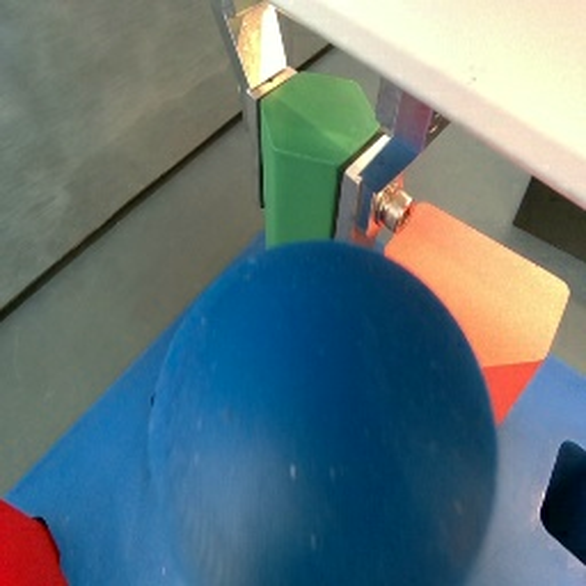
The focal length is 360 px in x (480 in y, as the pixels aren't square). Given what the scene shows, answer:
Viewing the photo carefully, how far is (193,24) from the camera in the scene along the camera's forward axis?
33.2 cm

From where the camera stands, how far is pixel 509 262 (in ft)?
0.387

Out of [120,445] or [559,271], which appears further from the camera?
[559,271]

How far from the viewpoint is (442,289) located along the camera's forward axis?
11.4 cm

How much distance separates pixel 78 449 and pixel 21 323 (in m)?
0.145

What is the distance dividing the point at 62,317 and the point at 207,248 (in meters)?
0.106

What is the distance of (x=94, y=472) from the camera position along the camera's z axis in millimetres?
143

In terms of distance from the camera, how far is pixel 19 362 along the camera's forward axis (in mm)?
232

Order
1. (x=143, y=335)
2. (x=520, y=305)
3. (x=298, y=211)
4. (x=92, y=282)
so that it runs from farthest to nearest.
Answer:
(x=92, y=282), (x=143, y=335), (x=298, y=211), (x=520, y=305)

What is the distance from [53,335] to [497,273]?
261 millimetres

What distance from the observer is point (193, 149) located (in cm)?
32.9

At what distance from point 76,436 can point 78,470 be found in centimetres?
1.2

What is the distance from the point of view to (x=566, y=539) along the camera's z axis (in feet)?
0.488

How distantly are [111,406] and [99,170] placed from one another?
18.5cm

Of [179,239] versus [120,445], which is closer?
[120,445]

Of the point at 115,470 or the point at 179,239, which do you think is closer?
the point at 115,470

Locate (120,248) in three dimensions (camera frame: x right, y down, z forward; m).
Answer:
(-0.130, -0.028, 0.280)

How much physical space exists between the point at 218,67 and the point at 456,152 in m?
0.229

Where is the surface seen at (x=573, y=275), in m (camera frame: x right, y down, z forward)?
(0.195, -0.010, 0.241)

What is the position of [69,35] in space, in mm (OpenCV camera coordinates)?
(-169, -153, 278)

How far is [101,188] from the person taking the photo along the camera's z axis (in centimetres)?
28.6

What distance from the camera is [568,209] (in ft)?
0.782

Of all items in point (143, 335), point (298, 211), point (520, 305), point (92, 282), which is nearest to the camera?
point (520, 305)
